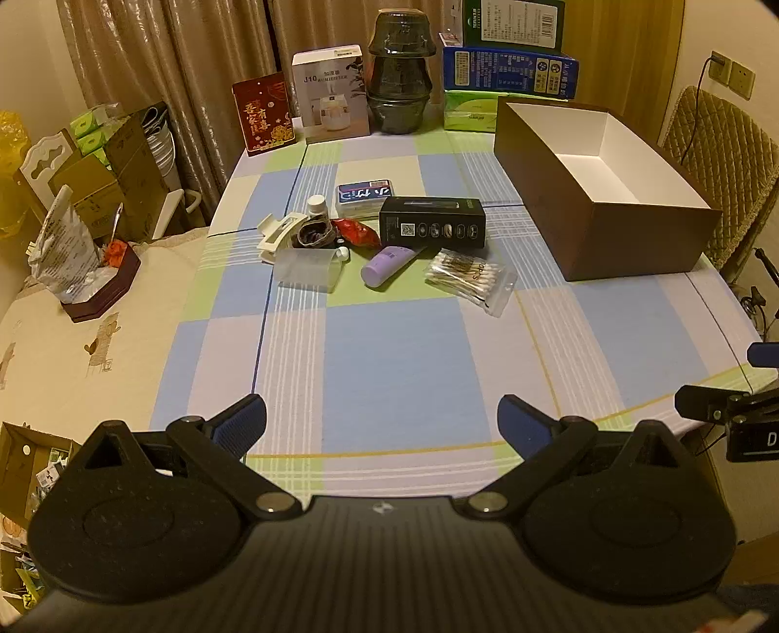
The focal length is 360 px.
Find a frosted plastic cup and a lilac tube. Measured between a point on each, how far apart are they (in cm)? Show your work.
Frosted plastic cup: at (298, 267), depth: about 41.7 cm
Lilac tube: at (390, 258), depth: about 41.6 cm
Offset in the image plane: about 10.8 cm
Depth offset = 41.7 - 41.6 = 0.1 cm
Total distance = sqrt(offset in the image plane^2 + depth offset^2) = sqrt(10.8^2 + 0.1^2) = 10.8 cm
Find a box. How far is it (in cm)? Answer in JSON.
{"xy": [612, 207], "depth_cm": 31.9}
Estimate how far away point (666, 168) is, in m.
0.417
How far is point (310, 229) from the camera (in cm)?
44.0
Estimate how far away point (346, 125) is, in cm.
66.7
